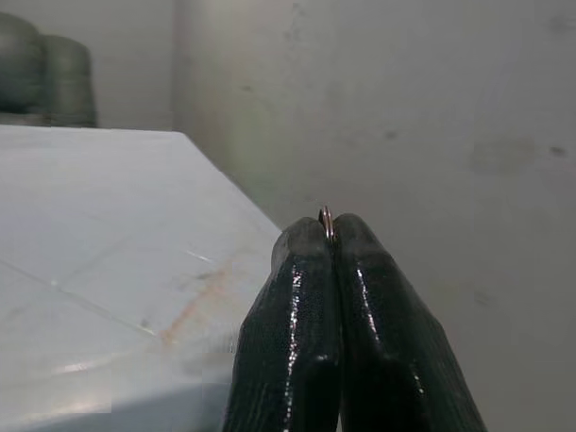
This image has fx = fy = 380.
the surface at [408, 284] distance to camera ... 2.7 in
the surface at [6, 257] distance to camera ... 13.1 in
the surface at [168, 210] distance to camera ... 18.1 in
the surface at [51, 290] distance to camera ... 11.6 in
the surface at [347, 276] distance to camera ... 2.8 in
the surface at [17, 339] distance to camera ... 9.6 in
